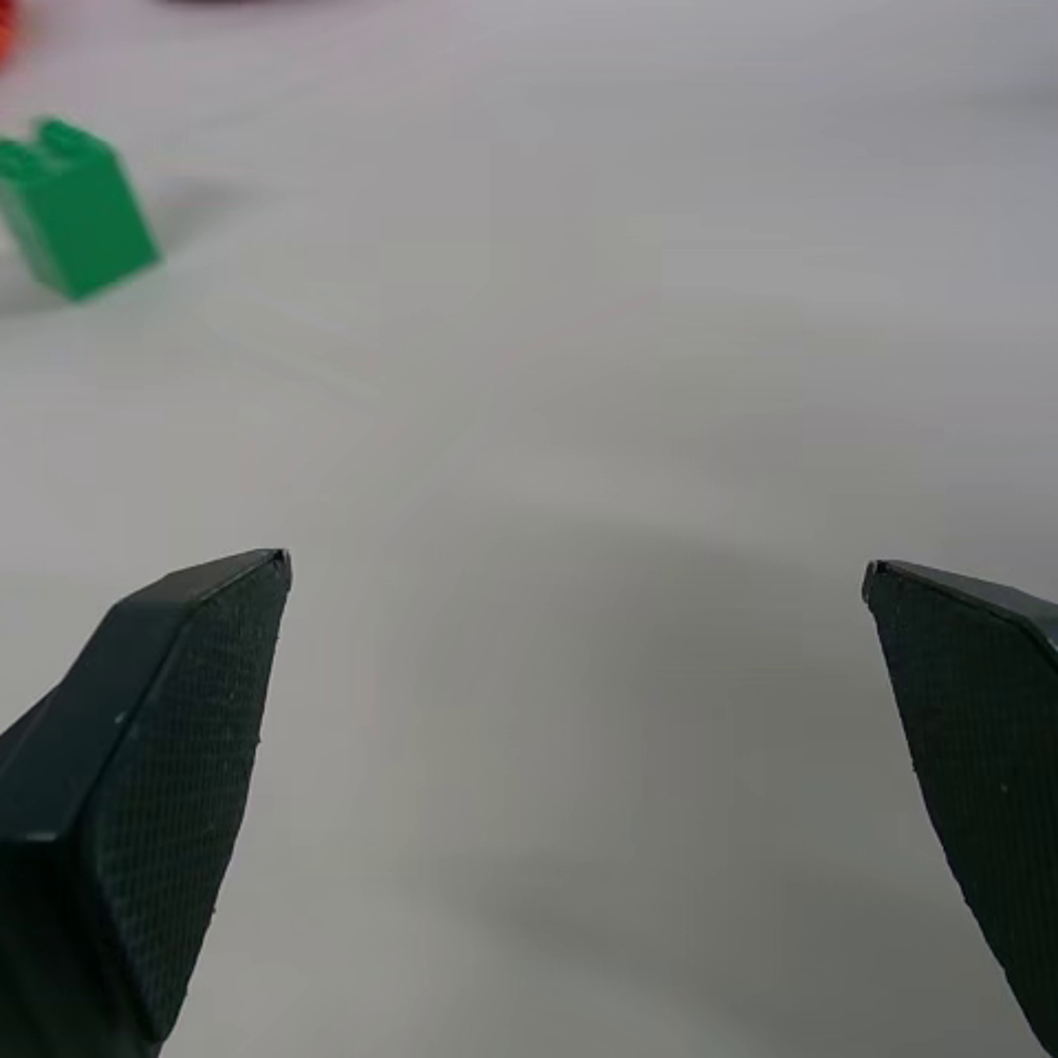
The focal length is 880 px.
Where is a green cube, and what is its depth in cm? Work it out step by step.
Position in the image: (62, 192)
Endpoints: (12, 232), (124, 175)
Apparent span = sqrt((124 - 12)^2 + (232 - 175)^2) = 126 px
Real span ≈ 4.2 cm
Distance = focal length * real span / apparent span = 880 * 4.2 / 126 = 29.3 cm
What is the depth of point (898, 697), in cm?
9.5
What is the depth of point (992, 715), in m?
0.08
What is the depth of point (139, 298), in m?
0.28
